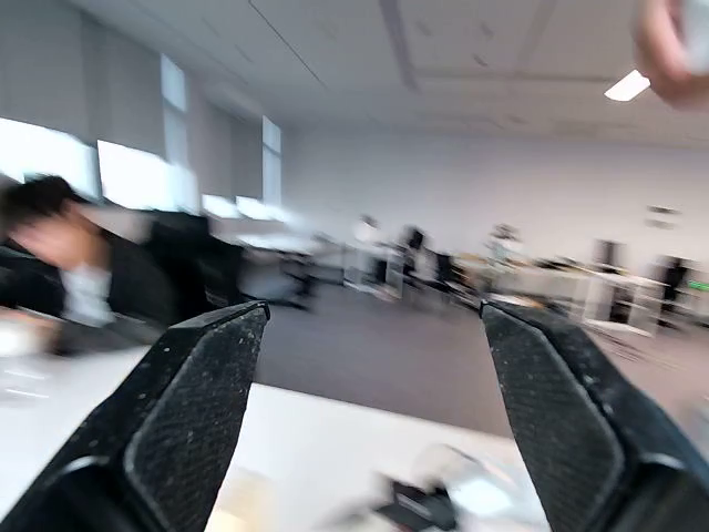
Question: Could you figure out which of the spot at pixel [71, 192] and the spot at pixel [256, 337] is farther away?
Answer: the spot at pixel [71, 192]

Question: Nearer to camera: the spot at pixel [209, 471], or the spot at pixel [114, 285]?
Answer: the spot at pixel [209, 471]

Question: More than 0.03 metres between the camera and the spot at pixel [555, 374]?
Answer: yes

